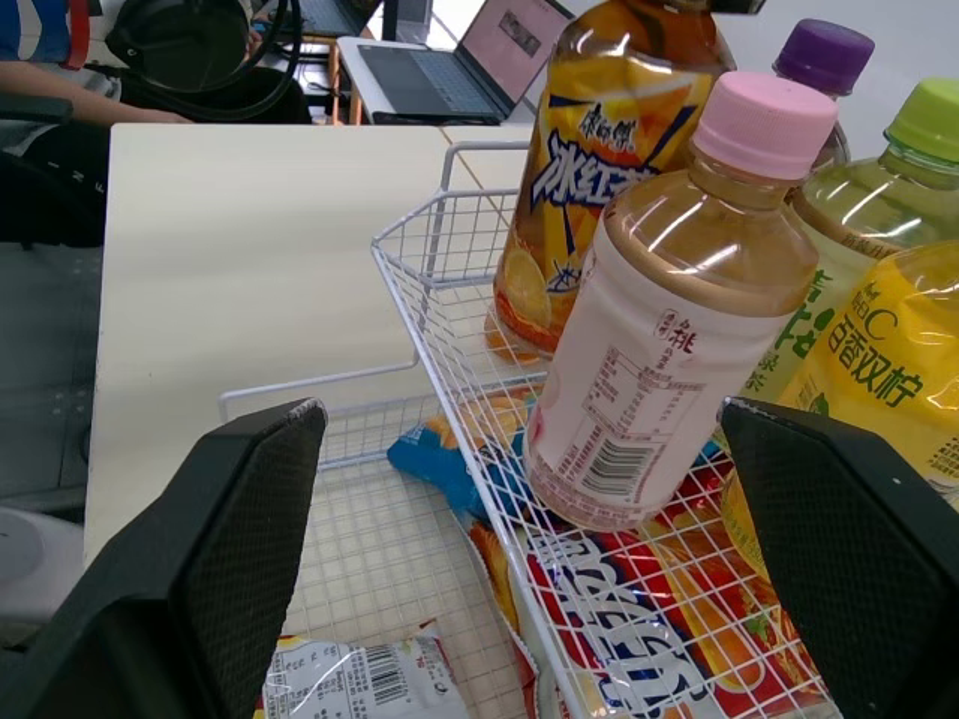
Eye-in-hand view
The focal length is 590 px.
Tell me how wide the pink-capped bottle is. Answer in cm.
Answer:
5.9
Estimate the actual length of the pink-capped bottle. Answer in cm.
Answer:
16.7
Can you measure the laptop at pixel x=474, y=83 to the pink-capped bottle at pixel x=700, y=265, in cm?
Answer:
111.9
